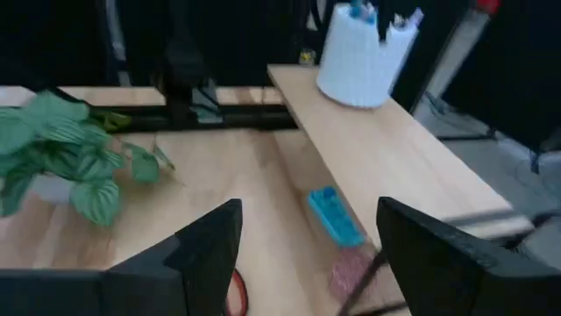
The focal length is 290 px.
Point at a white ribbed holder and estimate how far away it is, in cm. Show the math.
Location: (359, 53)
Endpoints: (349, 104), (374, 25)
Size in the image = sqrt((374 - 349)**2 + (104 - 25)**2) = 83 px
True size ~ 11.5 cm
Distance = focal length * true size / size in the image = 290 * 11.5 / 83 = 40.2 cm
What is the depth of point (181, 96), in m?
0.536
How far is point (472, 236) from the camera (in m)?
0.073
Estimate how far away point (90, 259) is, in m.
0.351
